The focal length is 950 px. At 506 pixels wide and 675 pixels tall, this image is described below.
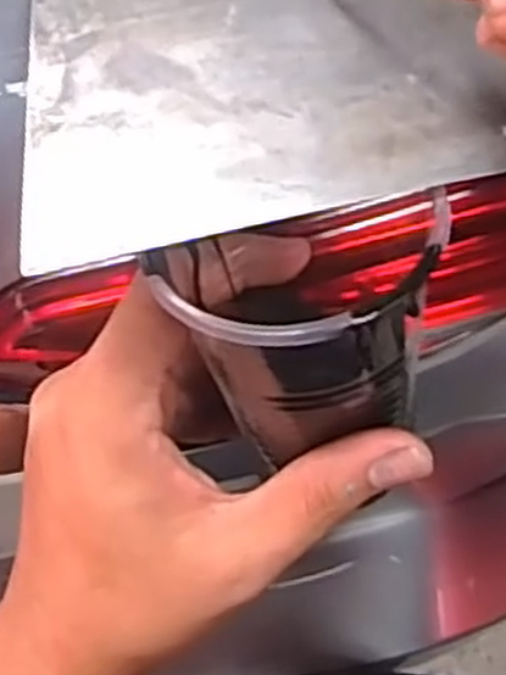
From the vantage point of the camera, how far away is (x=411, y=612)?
30.91 inches

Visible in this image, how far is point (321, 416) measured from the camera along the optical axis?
25.3 centimetres

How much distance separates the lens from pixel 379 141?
0.234 meters

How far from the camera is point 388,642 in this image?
79.4cm

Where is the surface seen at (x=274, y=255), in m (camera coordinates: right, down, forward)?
(0.007, -0.025, 0.291)

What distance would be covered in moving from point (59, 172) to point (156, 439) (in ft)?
0.261

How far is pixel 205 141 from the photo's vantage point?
23.2cm

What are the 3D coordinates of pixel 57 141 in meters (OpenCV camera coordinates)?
(-0.047, -0.047, 0.231)

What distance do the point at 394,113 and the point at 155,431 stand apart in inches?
4.19

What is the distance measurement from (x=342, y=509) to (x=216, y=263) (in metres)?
0.078

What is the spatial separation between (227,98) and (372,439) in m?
0.097

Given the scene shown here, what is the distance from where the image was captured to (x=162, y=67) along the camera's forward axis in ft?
0.774

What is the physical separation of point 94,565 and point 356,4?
16.5 centimetres

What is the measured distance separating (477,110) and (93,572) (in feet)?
0.527

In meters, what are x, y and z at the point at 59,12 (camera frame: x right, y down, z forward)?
(-0.048, -0.080, 0.239)

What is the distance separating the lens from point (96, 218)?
228 mm

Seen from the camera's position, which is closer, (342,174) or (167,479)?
(342,174)

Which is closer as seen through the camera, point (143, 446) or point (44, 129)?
point (44, 129)

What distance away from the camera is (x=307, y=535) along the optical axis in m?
0.264

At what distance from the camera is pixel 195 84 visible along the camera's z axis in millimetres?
235
